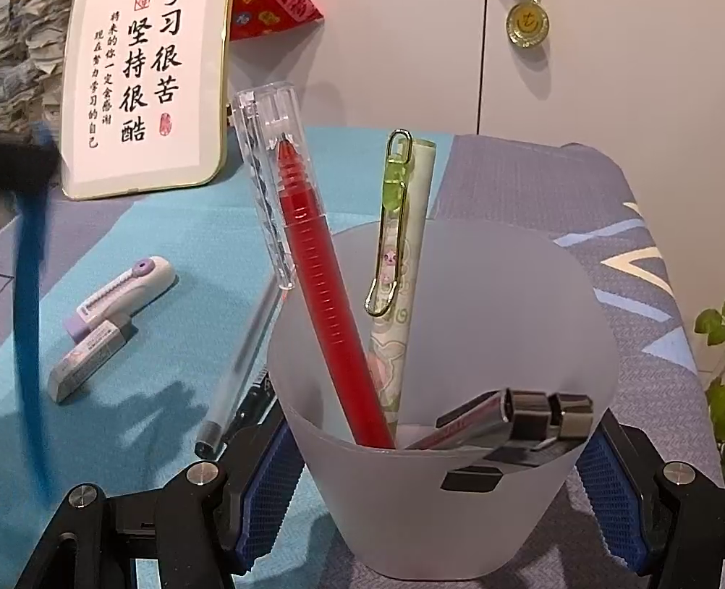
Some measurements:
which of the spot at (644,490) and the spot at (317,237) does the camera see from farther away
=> It's the spot at (317,237).
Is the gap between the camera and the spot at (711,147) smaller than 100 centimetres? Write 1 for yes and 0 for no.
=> 1
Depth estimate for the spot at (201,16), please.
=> About 32.4 centimetres.
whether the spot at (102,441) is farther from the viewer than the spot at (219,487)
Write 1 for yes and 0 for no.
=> 1
